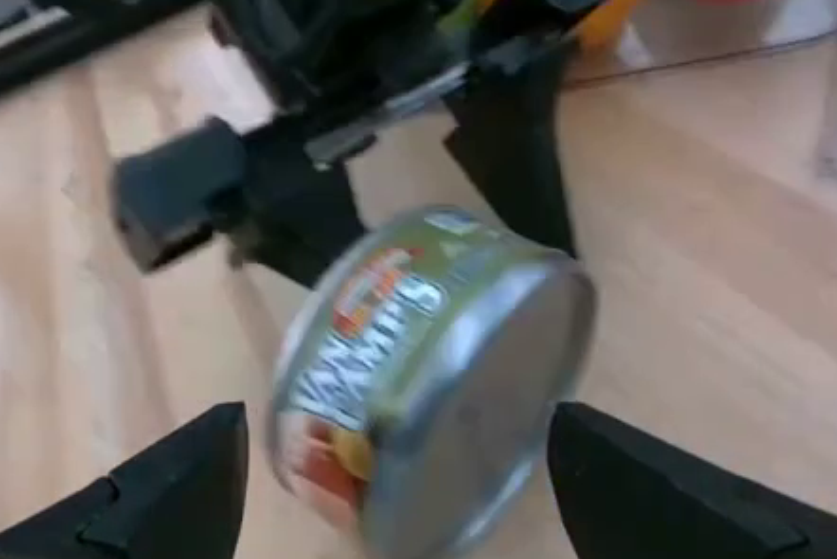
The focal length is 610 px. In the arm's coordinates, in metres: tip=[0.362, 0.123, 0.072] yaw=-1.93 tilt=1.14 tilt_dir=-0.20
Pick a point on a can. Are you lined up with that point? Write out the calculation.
Can: at (428, 393)
Going straight down, the gripper lands at: (407, 445)
Offset right in the image ≈ 0.006 m
Offset up in the image ≈ 0.007 m
Image right, in the arm's axes = (cos(yaw), sin(yaw)) = (cos(-1.93), sin(-1.93)) = (-0.352, -0.936)
Image up, in the arm's axes = (-sin(yaw), cos(yaw)) = (0.936, -0.352)
Move = offset right · image right + offset up · image up = 0.006 · (-0.352, -0.936) + 0.007 · (0.936, -0.352) = (0.004, -0.008) m
Goal = tip + move = (0.362, 0.123) + (0.004, -0.008) = (0.366, 0.115) m
Length of the move = √(0.004² + (-0.008)²) = 0.009 m
Lined up (within 0.02 m)? 0.009 < 0.02, so yes
